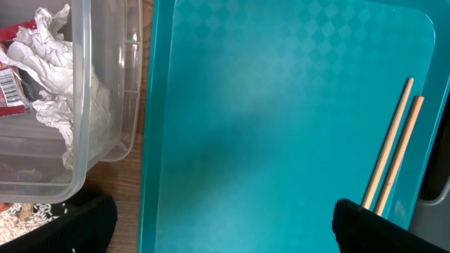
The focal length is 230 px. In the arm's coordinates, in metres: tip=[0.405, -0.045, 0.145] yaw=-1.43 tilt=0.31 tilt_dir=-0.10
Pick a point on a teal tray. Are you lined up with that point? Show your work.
Teal tray: pixel (280, 73)
Spot straight below the gripper: (214, 137)
Offset right in the image: about 0.067 m
Offset up in the image: about 0.066 m
Image right, in the arm's axes = (cos(yaw), sin(yaw)) = (cos(-1.43), sin(-1.43)) = (0.140, -0.990)
Image up, in the arm's axes = (-sin(yaw), cos(yaw)) = (0.990, 0.140)
Move = offset right * image right + offset up * image up = 0.067 * (0.140, -0.990) + 0.066 * (0.990, 0.140) = (0.075, -0.057) m
Goal = tip + move = (0.405, -0.045) + (0.075, -0.057) = (0.480, -0.102) m
Distance to move = sqrt(0.075^2 + (-0.057)^2) = 0.094 m
Lined up (within 0.02 m)? 0.094 >= 0.02, so no
